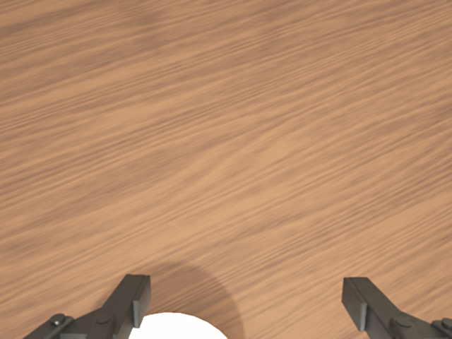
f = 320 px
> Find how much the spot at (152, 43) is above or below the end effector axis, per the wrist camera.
up 140 mm
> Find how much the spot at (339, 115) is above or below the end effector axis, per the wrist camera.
up 68 mm
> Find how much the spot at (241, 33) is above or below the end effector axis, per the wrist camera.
up 153 mm
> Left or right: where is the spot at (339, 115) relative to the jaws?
right
